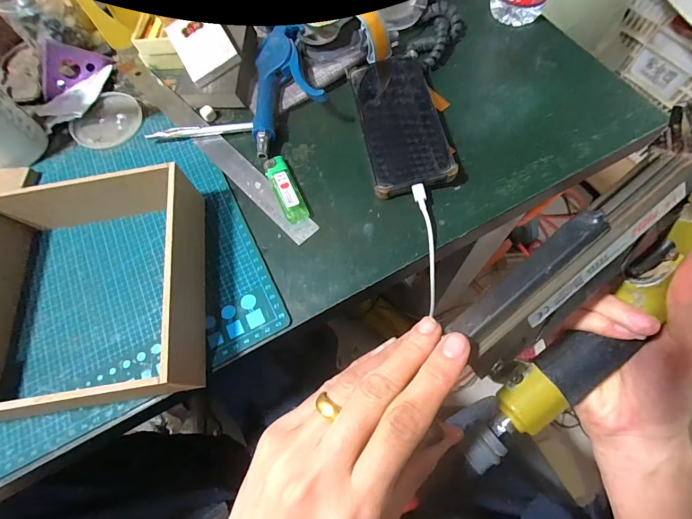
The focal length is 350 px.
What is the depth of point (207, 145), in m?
0.374
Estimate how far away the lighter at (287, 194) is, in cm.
34.0
